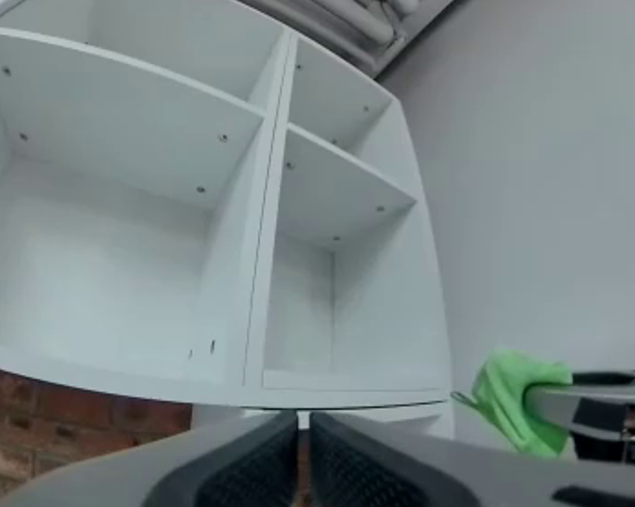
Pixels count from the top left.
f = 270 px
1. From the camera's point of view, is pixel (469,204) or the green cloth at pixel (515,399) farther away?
pixel (469,204)
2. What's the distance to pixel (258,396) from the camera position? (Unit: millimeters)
199 millimeters
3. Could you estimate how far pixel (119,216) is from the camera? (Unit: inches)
15.9 inches
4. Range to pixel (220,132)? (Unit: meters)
0.345 meters
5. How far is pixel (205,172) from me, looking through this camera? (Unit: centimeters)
41.4 centimeters
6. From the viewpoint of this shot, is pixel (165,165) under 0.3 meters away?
no
